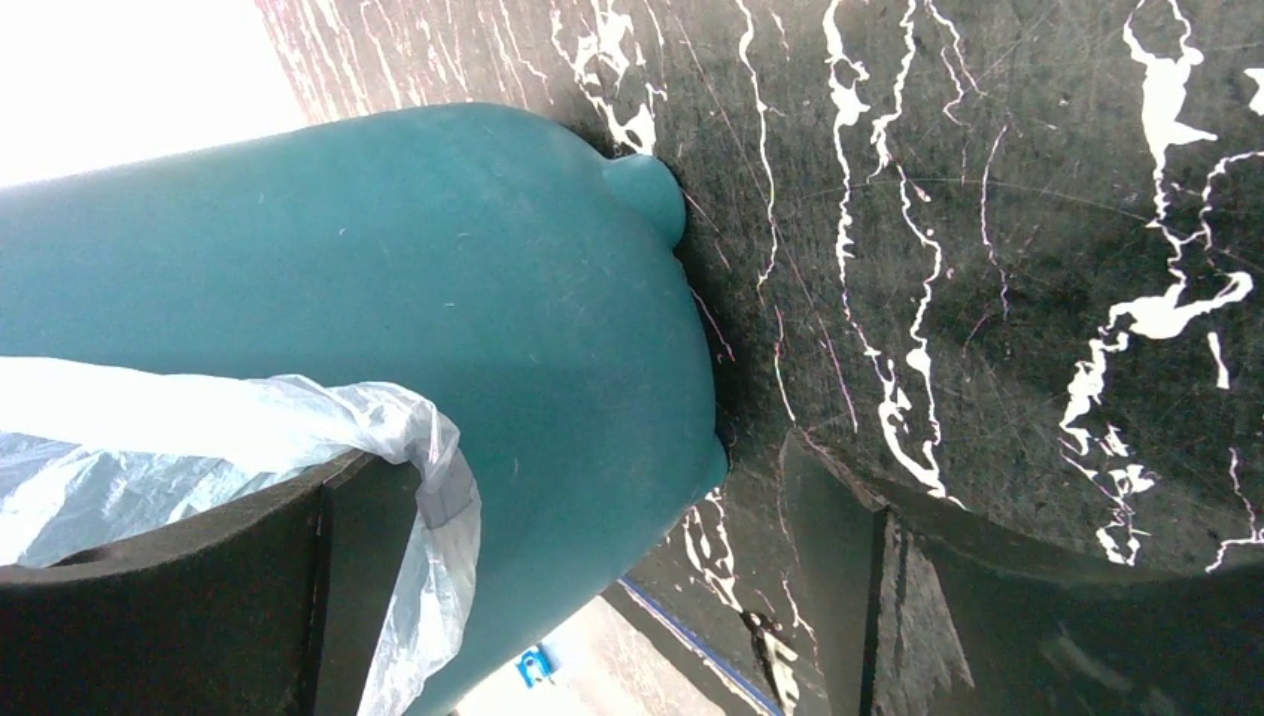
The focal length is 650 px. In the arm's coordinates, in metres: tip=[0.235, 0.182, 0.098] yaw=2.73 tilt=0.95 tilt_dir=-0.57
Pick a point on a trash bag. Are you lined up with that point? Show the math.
Trash bag: pixel (133, 448)
Where the gripper would land if lowered straight down: (844, 306)
Gap right in the picture ~ -0.043 m
Gap up in the picture ~ 0.015 m, after correcting for the viewing angle (in raw pixels, the point is below the landing spot)
Picture right, in the arm's axes = (cos(yaw), sin(yaw)) = (cos(2.73), sin(2.73)) = (-0.916, 0.400)
Picture up, in the arm's axes = (-sin(yaw), cos(yaw)) = (-0.400, -0.916)
Move = gap right * picture right + gap up * picture up = -0.043 * (-0.916, 0.400) + 0.015 * (-0.400, -0.916) = (0.033, -0.031) m
New position = tip + move = (0.235, 0.182) + (0.033, -0.031) = (0.268, 0.151) m
Length of the move = sqrt(0.033**2 + (-0.031)**2) = 0.045 m
Lined up (within 0.02 m)? 0.045 >= 0.02, so no
